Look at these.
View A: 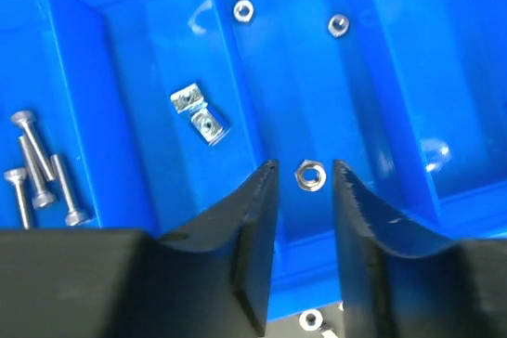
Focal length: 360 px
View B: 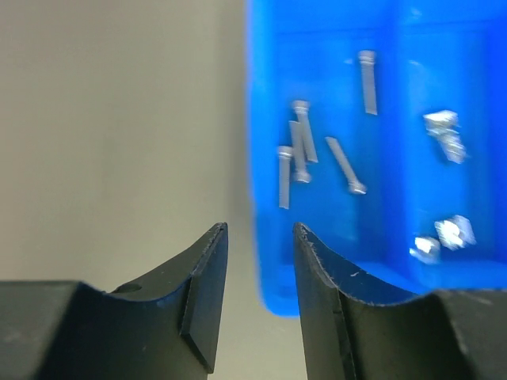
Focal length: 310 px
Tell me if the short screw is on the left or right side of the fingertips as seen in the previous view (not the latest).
left
